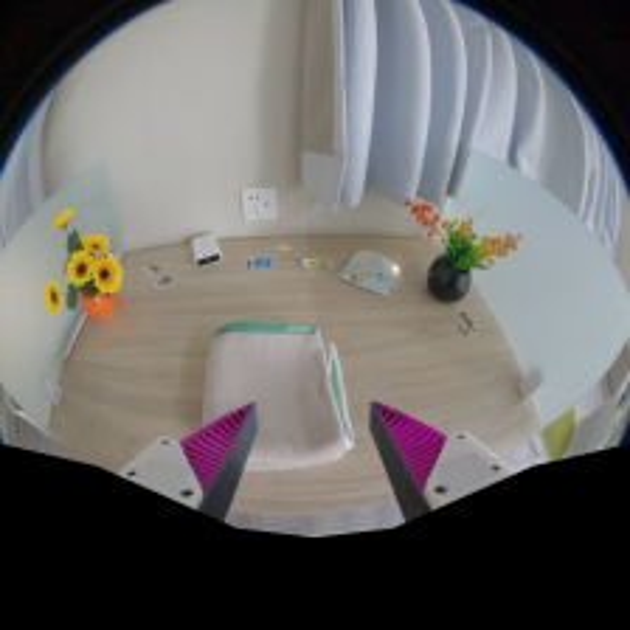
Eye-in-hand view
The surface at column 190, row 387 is 0 inches above the table.
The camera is 13 inches above the table.
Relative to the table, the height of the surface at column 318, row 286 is 0 inches.
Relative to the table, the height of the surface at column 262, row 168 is 7 inches.
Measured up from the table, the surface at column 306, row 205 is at 3 inches.
